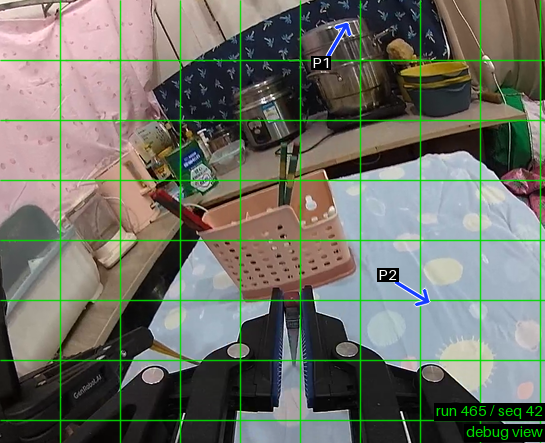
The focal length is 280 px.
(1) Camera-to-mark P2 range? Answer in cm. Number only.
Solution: 28.9
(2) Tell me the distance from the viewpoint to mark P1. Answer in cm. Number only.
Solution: 68.2
